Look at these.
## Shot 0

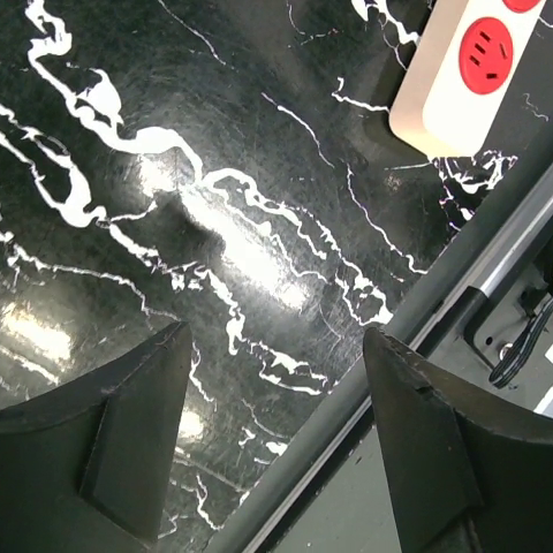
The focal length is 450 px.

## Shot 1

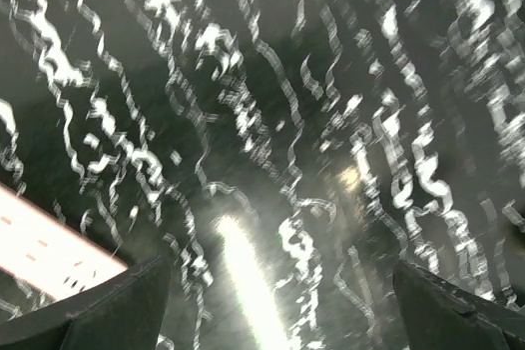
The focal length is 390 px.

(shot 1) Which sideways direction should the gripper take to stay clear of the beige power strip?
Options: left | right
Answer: right
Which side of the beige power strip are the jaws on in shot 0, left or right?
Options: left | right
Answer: left
